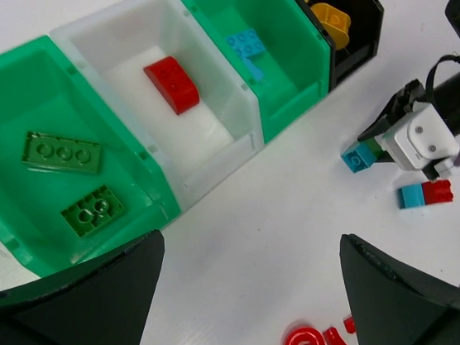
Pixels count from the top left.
[request] The arm nudges the blue brick at column 245, row 45 directly toward the red brick at column 172, row 84. In which image direction does the blue brick at column 245, row 45 move, left or right?
A. left B. right
[reply] A
[request] Would the black bin at column 363, row 37 appear on the right or left if this photo were shown unmirrored?
A. left B. right
[reply] B
[request] Sweeping your gaze from the left side of the picture, which of the blue brick at column 245, row 45 or the red brick at column 172, row 84 would you notice earlier?
A. the blue brick B. the red brick
[reply] B
[request] Would shoving the white bin at column 91, row 41 rightward bring it closer to the middle of the picture?
A. yes B. no
[reply] A
